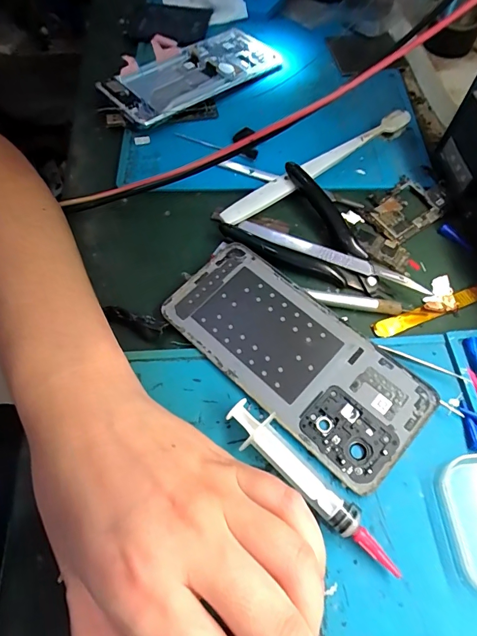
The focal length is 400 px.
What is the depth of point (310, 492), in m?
0.189
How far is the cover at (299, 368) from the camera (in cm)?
23.1
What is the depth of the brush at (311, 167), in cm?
29.8
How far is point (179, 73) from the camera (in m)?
0.351
